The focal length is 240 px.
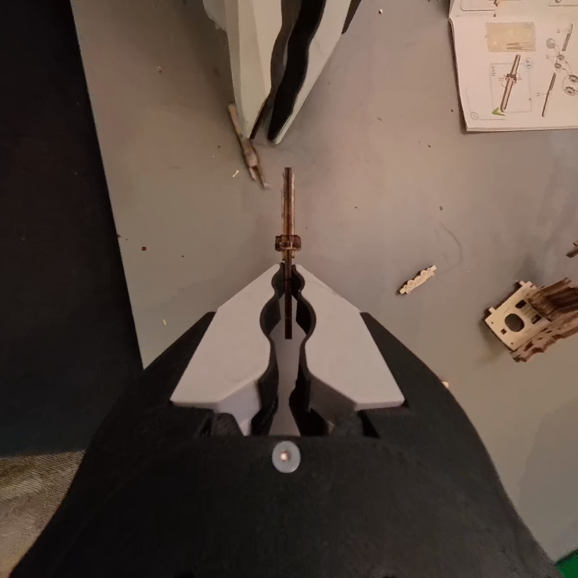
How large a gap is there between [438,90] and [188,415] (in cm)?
25.6

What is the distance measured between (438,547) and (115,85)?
243 millimetres

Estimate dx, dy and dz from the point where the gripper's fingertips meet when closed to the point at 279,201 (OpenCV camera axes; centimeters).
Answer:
(-0.7, -4.4, 1.2)

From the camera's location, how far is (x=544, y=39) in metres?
0.189

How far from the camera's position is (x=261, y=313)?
0.306 feet

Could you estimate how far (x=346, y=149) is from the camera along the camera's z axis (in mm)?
171

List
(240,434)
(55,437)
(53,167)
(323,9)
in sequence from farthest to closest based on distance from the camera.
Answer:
(55,437) > (53,167) > (323,9) > (240,434)

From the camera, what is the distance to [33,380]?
0.495 ft

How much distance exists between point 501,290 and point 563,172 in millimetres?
110

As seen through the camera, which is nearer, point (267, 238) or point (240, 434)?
point (240, 434)

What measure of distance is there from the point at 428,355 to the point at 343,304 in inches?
4.58

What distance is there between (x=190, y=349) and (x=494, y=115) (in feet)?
0.868

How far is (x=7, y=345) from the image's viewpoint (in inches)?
5.68

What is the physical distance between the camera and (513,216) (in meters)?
0.186

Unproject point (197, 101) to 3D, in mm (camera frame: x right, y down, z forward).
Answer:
(-60, -123, 159)

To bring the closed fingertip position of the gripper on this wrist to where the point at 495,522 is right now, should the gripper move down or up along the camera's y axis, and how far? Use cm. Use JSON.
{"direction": "down", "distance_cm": 5.7}

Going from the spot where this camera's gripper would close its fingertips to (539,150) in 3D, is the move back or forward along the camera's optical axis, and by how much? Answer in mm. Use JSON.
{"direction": "forward", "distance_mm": 38}

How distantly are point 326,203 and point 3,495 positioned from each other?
121.8 cm

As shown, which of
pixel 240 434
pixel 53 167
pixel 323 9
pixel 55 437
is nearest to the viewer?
pixel 240 434

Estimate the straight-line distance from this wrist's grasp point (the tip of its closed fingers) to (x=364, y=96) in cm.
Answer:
13.6

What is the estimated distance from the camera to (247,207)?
0.161 metres

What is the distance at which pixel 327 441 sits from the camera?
52 millimetres

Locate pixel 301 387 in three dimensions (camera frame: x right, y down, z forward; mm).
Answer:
(8, 64, 158)

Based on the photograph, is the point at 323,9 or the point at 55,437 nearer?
the point at 323,9

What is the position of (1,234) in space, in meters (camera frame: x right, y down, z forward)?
(-0.167, -0.031, 0.141)

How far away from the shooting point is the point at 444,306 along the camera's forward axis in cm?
17.7

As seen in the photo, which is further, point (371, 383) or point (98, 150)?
point (98, 150)
